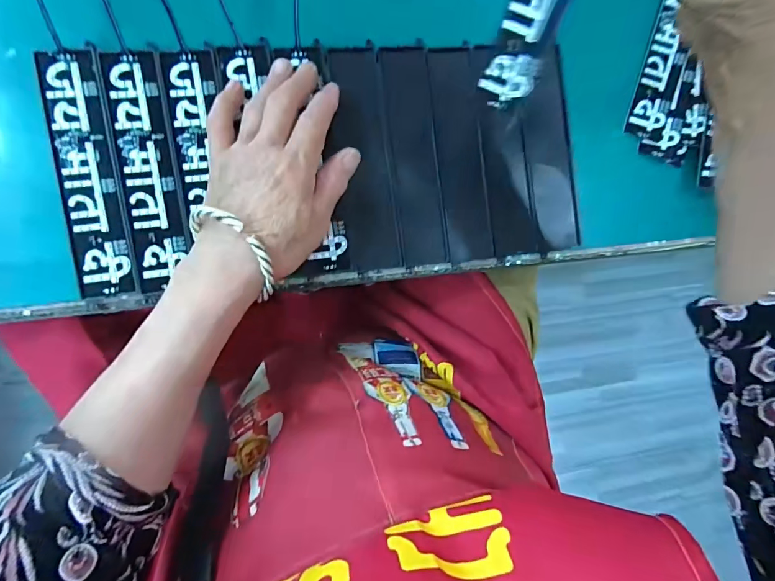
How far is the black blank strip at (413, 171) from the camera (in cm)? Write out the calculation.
Edge pixels: (401, 48), (427, 264)
Physical span ≈ 17.4 cm
Span in pixels = sqrt((427 - 401)^2 + (264 - 48)^2) = 218 px
Focal length ≈ 380 px
Distance from the camera = focal length * physical span / span in pixels = 380 * 17.4 / 218 = 30.3 cm
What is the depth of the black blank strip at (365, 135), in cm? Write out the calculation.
Edge pixels: (345, 49), (371, 270)
Physical span ≈ 17.5 cm
Span in pixels = sqrt((371 - 345)^2 + (270 - 49)^2) = 223 px
Distance from the camera = focal length * physical span / span in pixels = 380 * 17.5 / 223 = 29.8 cm
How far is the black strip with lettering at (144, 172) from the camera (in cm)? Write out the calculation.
Edge pixels: (119, 52), (164, 288)
Physical span ≈ 17.3 cm
Span in pixels = sqrt((164 - 119)^2 + (288 - 52)^2) = 240 px
Distance from the camera = focal length * physical span / span in pixels = 380 * 17.3 / 240 = 27.4 cm
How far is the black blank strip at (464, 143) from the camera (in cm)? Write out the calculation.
Edge pixels: (449, 49), (471, 261)
Physical span ≈ 17.4 cm
Span in pixels = sqrt((471 - 449)^2 + (261 - 49)^2) = 213 px
Distance from the camera = focal length * physical span / span in pixels = 380 * 17.4 / 213 = 31.0 cm
